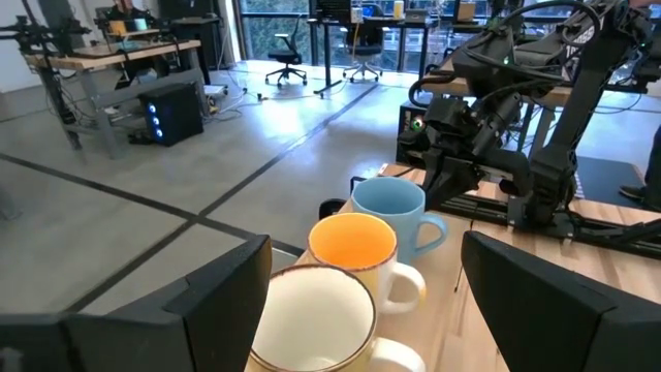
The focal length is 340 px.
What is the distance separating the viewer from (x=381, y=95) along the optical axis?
4749mm

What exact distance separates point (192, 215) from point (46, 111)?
3664 millimetres

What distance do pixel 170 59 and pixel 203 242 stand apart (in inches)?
101.17

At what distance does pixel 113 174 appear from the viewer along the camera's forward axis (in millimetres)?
2822

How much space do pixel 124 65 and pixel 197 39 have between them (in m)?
0.945

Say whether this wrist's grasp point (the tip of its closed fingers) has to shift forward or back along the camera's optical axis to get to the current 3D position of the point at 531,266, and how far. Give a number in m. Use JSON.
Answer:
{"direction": "back", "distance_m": 0.031}

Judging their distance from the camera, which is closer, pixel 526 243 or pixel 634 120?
pixel 526 243

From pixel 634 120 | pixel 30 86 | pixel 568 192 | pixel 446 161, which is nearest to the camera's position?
pixel 446 161

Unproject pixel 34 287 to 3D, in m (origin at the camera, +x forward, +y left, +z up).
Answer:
(1.744, 1.578, -0.518)

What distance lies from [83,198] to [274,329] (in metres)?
2.933

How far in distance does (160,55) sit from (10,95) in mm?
3163

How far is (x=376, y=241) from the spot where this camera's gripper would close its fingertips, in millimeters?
237

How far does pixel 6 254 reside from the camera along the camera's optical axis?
6.468 feet

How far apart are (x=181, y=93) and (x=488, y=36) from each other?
338.6cm

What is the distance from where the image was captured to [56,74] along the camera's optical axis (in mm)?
2988

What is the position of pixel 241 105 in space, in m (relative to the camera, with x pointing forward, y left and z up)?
(4.389, 1.219, 1.097)

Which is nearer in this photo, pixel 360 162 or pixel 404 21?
pixel 360 162

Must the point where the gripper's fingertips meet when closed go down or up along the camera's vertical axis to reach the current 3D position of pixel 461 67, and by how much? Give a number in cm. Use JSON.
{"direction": "up", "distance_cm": 17.1}

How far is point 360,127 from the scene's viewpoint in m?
3.690

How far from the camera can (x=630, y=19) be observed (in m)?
0.511

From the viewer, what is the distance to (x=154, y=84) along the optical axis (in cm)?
323.8

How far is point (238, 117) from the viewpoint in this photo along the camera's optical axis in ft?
13.229

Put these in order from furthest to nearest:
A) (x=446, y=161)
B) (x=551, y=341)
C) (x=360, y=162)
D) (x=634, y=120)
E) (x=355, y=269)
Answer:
(x=634, y=120), (x=360, y=162), (x=446, y=161), (x=355, y=269), (x=551, y=341)

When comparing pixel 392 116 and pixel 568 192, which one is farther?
pixel 392 116

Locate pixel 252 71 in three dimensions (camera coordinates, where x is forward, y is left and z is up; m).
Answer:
(5.795, 1.414, 2.043)

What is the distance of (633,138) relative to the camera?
320.6cm

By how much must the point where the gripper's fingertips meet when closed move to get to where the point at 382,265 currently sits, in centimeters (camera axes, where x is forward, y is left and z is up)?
(18.5, -3.3, -4.7)
